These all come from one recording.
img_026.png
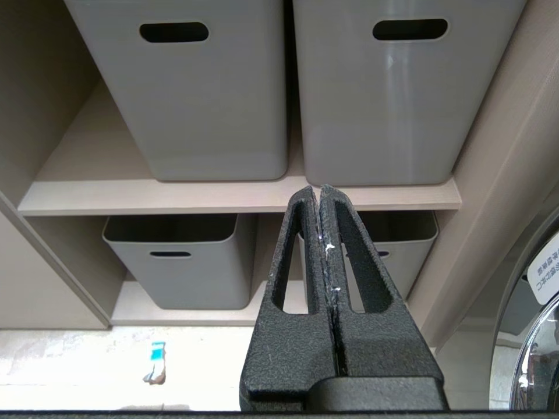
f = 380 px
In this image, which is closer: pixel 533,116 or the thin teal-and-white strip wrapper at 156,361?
It's pixel 533,116.
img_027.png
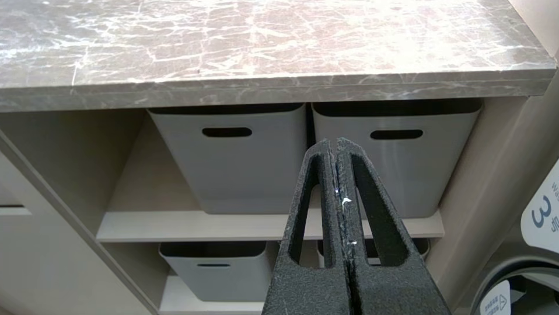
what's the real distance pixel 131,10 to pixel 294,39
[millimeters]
That's roughly 257 mm.
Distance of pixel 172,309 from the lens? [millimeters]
About 1110 mm from the camera.
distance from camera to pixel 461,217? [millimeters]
Estimated at 645 mm.
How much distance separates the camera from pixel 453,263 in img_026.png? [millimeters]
Roughly 624 mm from the viewpoint.
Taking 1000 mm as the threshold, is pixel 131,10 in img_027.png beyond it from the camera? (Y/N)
N
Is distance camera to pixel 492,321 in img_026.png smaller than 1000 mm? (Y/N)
Y
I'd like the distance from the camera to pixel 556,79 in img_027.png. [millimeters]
Pixel 556,79 in img_027.png sits about 405 mm away.
